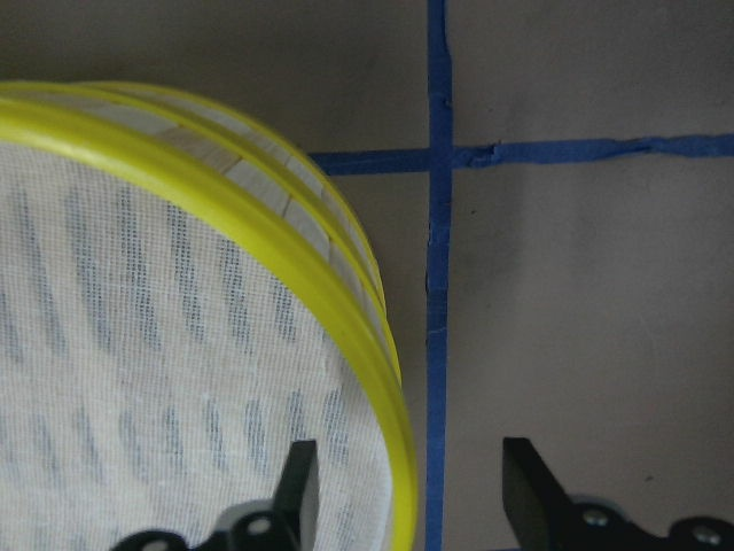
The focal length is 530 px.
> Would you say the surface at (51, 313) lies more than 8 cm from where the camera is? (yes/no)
Yes.
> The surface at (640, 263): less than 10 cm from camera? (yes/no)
No.
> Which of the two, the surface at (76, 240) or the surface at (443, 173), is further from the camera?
The surface at (443, 173).
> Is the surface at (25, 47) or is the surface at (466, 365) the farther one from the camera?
The surface at (466, 365).
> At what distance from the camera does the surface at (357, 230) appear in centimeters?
23.0 cm.
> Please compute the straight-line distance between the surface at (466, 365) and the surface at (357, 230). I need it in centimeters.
9.3 cm.
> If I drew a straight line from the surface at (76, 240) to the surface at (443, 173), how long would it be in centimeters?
14.6 cm.
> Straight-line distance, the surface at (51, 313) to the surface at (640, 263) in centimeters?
24.3 cm.
